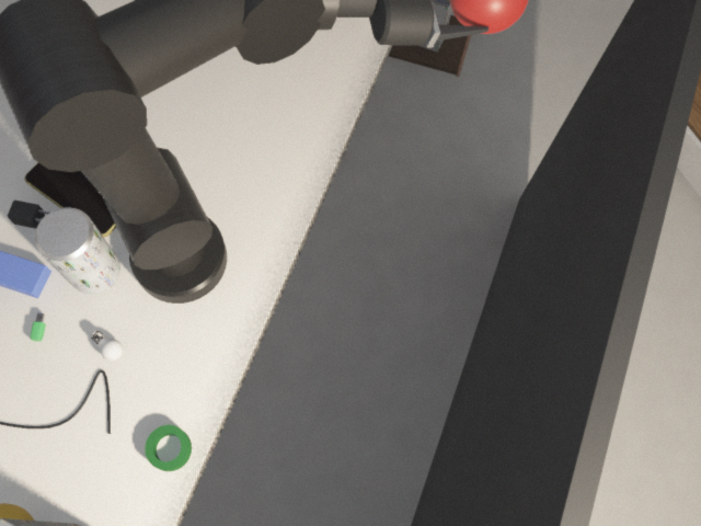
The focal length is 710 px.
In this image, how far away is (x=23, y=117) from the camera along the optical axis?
49.5 cm

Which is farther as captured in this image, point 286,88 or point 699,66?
point 286,88

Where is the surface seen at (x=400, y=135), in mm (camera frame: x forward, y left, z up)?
(1842, -128, 331)

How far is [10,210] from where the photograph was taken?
0.889m

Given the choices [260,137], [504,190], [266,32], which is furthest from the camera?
[504,190]

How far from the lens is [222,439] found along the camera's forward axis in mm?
1542

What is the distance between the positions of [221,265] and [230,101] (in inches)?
10.31

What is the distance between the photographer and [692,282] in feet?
5.650

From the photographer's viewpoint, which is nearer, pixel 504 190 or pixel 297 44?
pixel 297 44

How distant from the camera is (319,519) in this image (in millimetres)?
1491

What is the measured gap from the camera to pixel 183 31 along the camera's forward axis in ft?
1.860

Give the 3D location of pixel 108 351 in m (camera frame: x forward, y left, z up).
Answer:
(0.829, 0.288, -0.105)

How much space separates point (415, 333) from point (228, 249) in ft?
2.693

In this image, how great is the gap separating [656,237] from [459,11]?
293 mm

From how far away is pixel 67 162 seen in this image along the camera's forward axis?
536 mm

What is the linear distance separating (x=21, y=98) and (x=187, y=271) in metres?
0.385

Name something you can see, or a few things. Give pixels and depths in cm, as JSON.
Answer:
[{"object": "block", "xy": [7, 271], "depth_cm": 86.5}, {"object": "plug", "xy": [38, 328], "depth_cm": 84.9}]

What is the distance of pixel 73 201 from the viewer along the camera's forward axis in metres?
0.918
